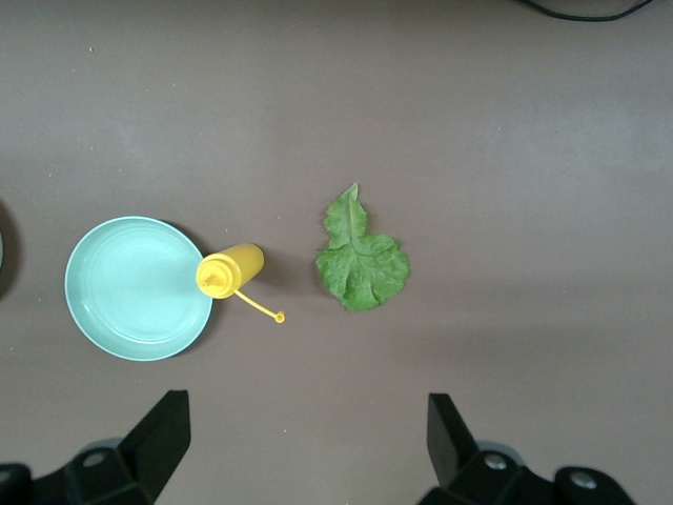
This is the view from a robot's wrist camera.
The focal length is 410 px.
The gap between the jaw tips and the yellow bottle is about 0.274 m.
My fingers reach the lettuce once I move 0.047 m to the right, 0.009 m up and 0.391 m forward.
